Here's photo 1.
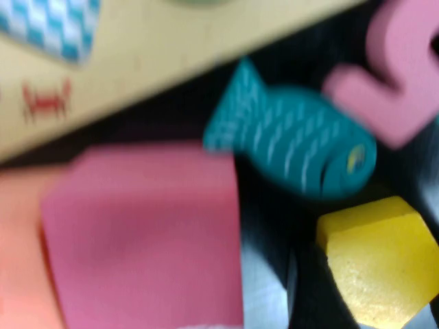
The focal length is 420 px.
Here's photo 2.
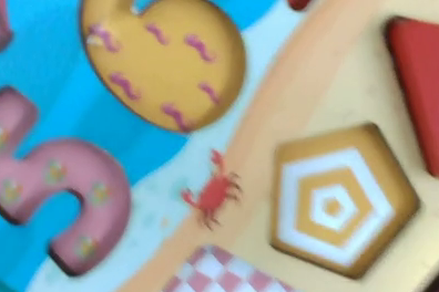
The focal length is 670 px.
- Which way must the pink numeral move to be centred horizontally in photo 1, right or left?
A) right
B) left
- B) left
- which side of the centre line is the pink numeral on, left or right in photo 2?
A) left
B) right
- A) left
